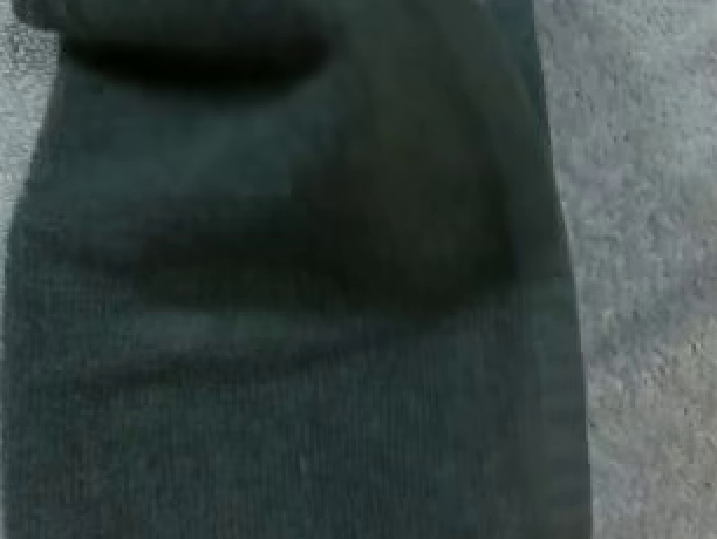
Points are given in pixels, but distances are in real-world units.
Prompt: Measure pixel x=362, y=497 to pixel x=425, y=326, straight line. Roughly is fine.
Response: That's roughly 59mm.

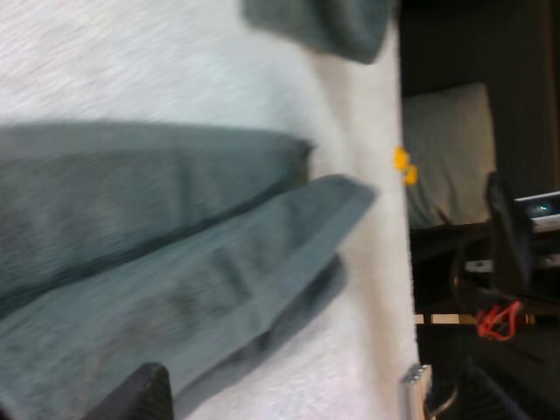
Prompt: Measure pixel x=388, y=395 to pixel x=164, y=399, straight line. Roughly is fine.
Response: That's roughly 466mm.

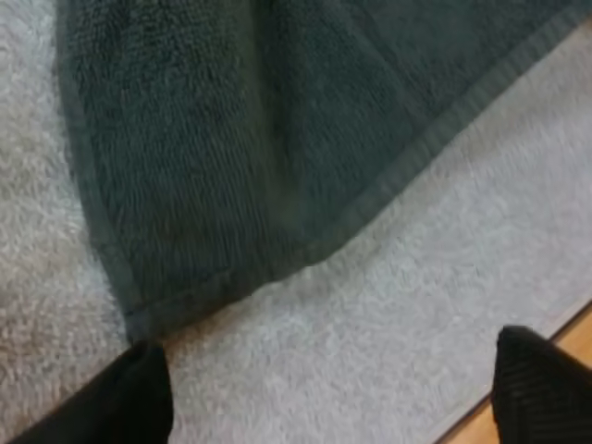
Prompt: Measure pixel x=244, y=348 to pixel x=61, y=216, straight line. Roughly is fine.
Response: That's roughly 77mm.

